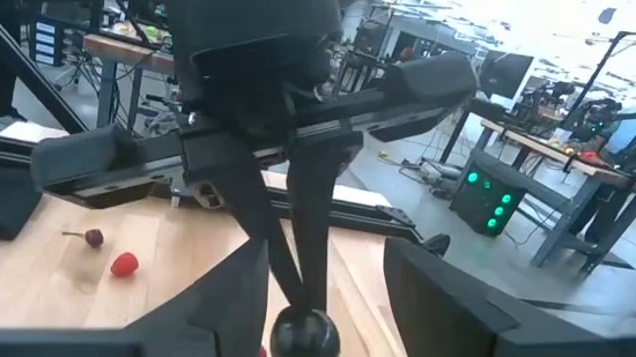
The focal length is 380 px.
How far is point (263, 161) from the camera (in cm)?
18.0
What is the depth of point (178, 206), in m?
0.567
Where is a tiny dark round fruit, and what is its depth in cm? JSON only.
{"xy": [305, 342], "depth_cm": 12.6}
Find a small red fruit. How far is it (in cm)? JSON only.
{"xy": [124, 267], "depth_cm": 40.0}
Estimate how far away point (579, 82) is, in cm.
337.5
